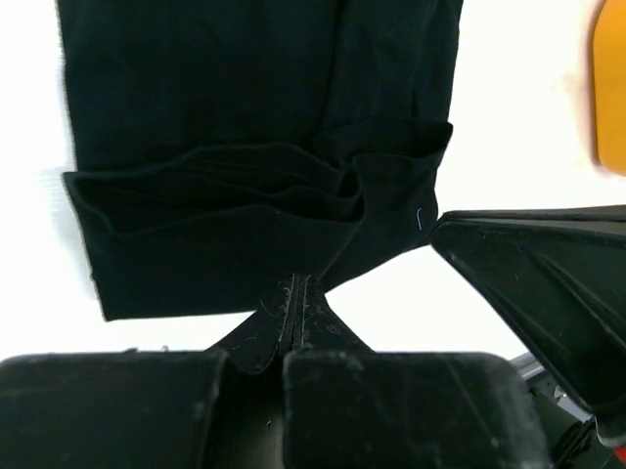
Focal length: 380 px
Need to know if the surface at (331, 56) is further from the camera than the surface at (536, 306).
1. No 2. Yes
Answer: 2
distance from camera to the surface at (450, 198)?
1. 0.635 m 2. 0.299 m
Answer: 2
Compared with the surface at (484, 215), is the surface at (280, 235) closer to the camera?
1. No 2. Yes
Answer: 1
depth of the surface at (438, 66)
1. 0.245 m 2. 0.130 m
Answer: 1
How far into the scene is the surface at (243, 284), counting from the camera?
1. 0.607 m 2. 0.360 m 3. 1.025 m 4. 0.213 m
Answer: 4
What is the direct line distance between the surface at (484, 215) and the surface at (331, 56)?
1. 0.032 m 2. 0.050 m 3. 0.122 m 4. 0.078 m
Answer: 3
Distance from the surface at (438, 66) to the surface at (243, 284)?
1. 0.184 m 2. 0.402 m
Answer: 1
